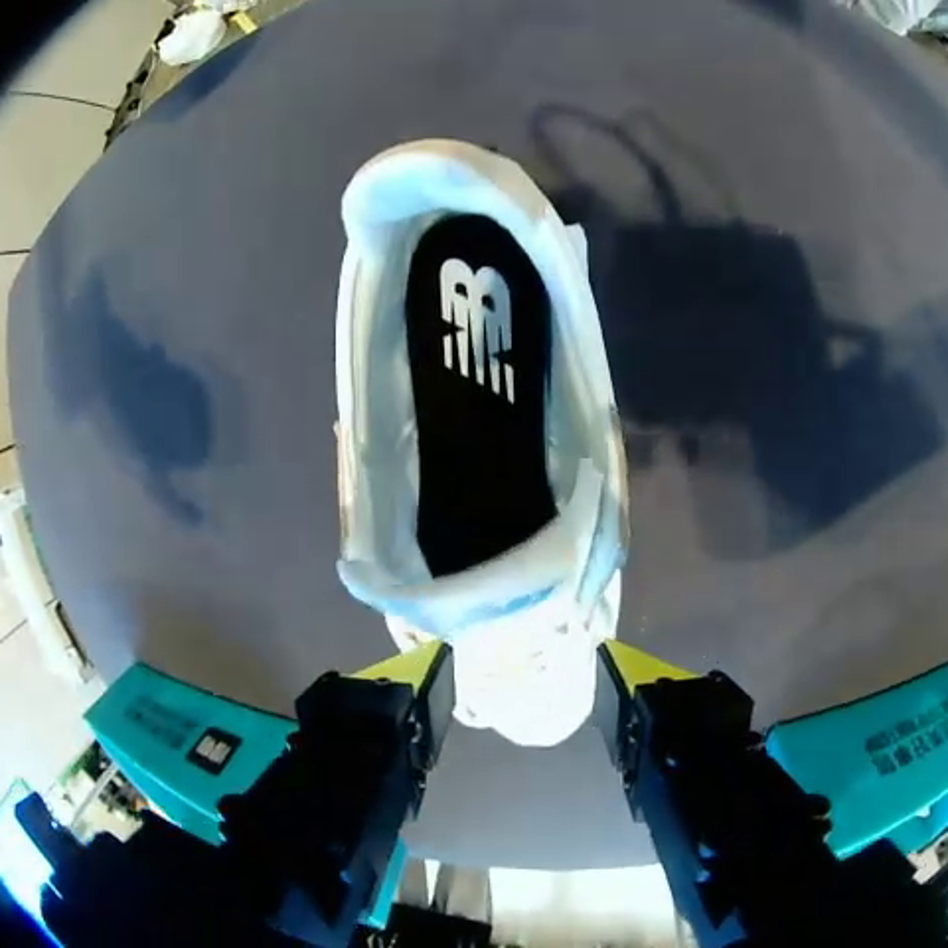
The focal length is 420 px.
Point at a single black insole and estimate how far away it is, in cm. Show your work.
Pixel: (478, 413)
Edge pixels: (413, 396), (546, 392)
Span in pixels = √((546 − 413)² + (396 − 392)²) = 133 px
True span ≈ 5.6 cm
Depth = focal length × true span ÷ span in pixels = 420 × 5.6 ÷ 133 = 17.7 cm
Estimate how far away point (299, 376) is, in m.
0.214
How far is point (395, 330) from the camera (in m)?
0.152
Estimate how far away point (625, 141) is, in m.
0.159
